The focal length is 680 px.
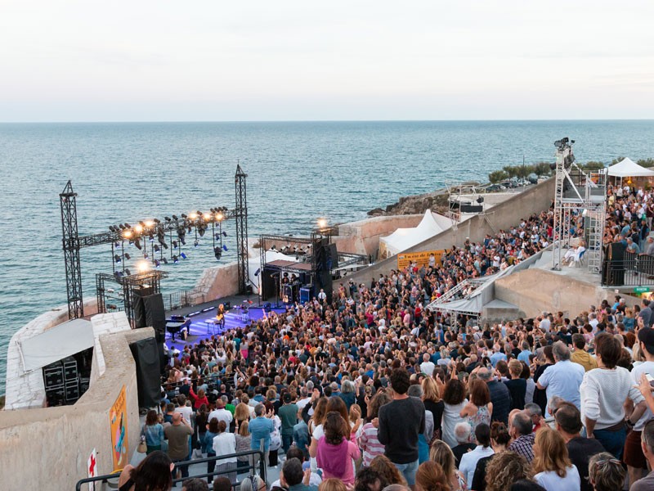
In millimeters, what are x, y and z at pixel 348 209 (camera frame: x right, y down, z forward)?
(2477, -4159, 77500)

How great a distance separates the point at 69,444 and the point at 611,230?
16.3m

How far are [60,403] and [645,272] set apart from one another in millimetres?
14684

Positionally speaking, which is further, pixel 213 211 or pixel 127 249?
pixel 127 249

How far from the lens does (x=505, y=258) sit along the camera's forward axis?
75.0ft

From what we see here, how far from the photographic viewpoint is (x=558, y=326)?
12688mm

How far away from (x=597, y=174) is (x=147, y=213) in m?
57.2

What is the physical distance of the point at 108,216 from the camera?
73125mm

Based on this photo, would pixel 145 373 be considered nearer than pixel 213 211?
Yes

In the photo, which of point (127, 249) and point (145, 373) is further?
point (127, 249)

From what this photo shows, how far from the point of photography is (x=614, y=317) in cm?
1236

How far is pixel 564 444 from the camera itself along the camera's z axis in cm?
464

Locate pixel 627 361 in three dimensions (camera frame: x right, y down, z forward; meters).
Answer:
(2.79, 1.08, 6.30)

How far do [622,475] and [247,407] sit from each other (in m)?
5.22

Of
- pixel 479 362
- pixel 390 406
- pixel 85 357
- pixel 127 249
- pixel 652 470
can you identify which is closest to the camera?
pixel 652 470

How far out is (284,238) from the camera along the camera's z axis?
3062cm

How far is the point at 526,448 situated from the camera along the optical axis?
5246 mm

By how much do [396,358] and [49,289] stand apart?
1451 inches

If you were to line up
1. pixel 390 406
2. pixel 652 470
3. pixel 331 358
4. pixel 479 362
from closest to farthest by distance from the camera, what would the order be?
1. pixel 652 470
2. pixel 390 406
3. pixel 479 362
4. pixel 331 358

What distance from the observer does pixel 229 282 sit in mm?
29234

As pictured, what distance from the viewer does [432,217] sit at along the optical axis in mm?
32875

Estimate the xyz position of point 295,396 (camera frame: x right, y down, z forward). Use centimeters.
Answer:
(-44, 212, 953)

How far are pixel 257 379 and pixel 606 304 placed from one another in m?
7.04
